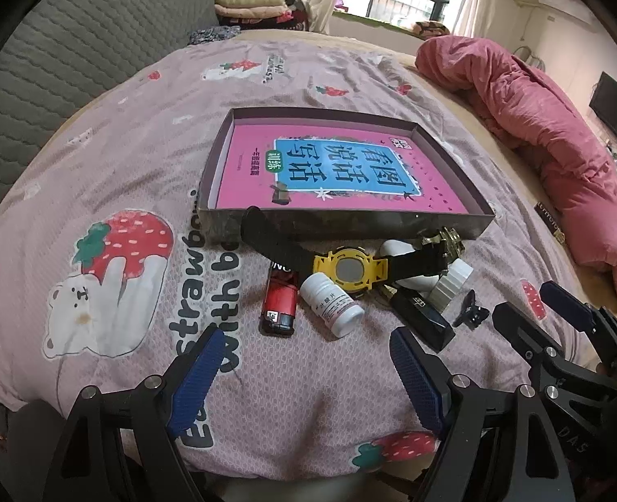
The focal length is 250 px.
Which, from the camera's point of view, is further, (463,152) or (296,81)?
(296,81)

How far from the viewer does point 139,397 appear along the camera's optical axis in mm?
57

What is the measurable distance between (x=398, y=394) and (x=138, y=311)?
20.5cm

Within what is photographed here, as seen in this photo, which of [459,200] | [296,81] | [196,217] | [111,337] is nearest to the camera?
[111,337]

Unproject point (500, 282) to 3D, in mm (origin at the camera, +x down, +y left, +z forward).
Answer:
(31, -211, 216)

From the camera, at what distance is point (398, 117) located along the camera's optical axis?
43.1 centimetres

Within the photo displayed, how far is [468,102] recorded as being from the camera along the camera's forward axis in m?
0.717

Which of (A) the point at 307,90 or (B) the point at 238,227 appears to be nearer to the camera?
(B) the point at 238,227

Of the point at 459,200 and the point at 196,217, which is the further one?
the point at 459,200

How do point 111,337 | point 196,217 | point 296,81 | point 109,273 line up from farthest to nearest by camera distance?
point 296,81, point 196,217, point 109,273, point 111,337

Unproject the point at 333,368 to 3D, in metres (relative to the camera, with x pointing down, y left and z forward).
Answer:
(0.082, -0.018, 0.162)

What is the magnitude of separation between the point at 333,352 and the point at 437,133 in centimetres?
48.6

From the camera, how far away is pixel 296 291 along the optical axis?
191 mm

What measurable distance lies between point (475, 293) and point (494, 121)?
0.748 m

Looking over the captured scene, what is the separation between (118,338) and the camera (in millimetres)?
145

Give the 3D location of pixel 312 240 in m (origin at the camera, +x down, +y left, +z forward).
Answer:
(-0.010, -0.004, 0.225)

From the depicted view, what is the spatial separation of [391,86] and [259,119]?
46.5cm

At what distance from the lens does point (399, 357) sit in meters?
0.100

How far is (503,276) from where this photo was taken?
0.716ft

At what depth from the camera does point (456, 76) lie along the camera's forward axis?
0.646 metres

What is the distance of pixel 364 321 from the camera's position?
0.190 m

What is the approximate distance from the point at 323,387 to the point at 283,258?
0.092 metres

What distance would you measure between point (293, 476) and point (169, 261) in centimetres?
19.6
